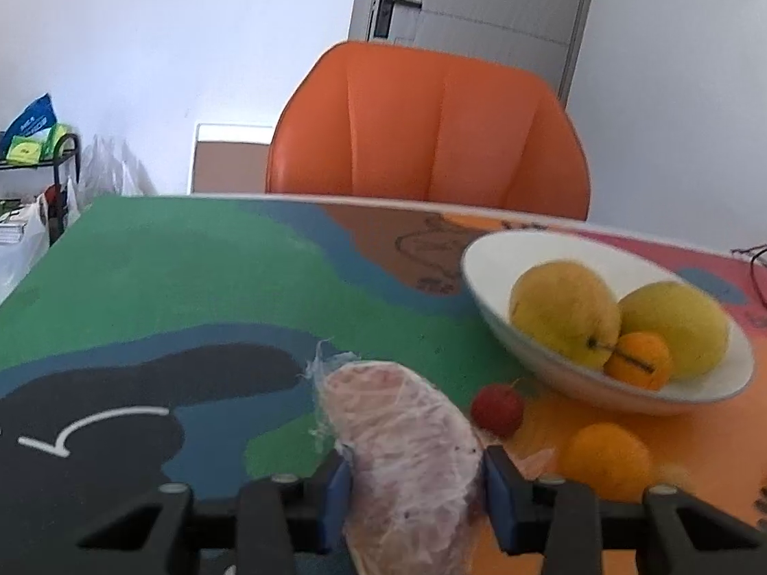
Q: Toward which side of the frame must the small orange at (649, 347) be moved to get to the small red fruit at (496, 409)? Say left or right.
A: left
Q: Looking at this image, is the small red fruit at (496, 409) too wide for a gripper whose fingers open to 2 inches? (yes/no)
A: no
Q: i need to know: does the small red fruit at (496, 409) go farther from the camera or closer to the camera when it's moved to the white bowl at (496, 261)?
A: farther
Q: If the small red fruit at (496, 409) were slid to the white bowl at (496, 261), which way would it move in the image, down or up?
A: up
